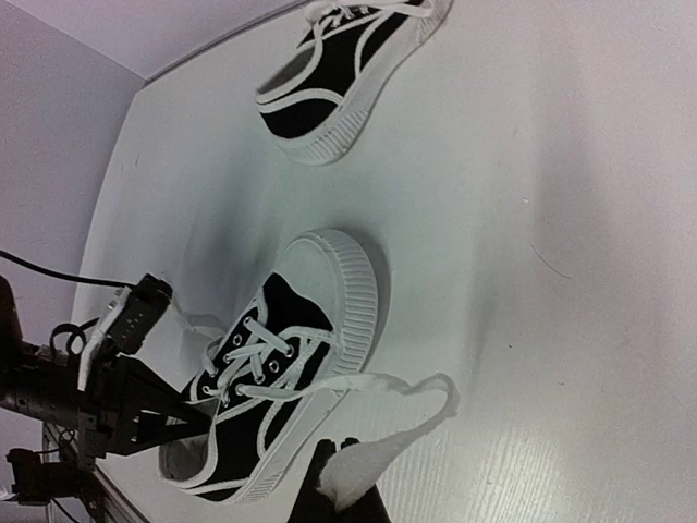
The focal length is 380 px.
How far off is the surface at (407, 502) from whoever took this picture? 22.4cm from the camera.
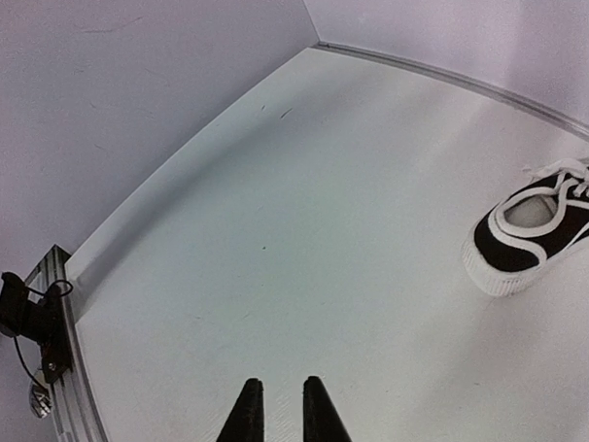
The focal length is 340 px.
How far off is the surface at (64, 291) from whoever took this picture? 51.0cm from the camera.
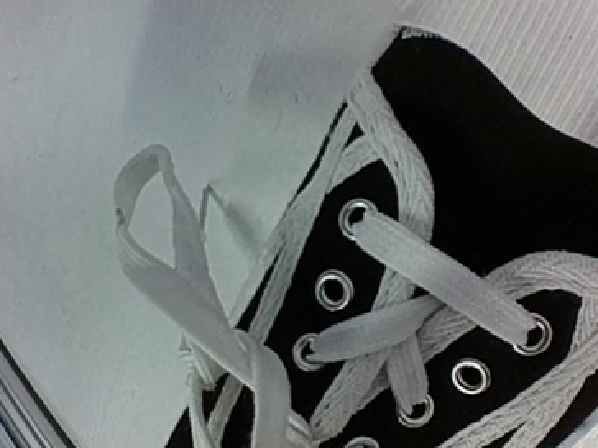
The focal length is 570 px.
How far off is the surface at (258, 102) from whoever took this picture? 18.7cm from the camera.
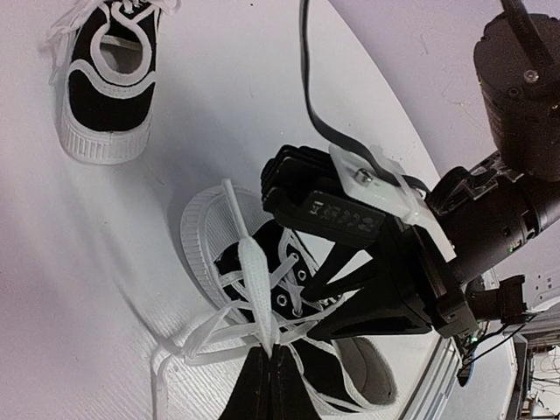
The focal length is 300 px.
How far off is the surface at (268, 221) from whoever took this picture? 24.3cm from the camera.
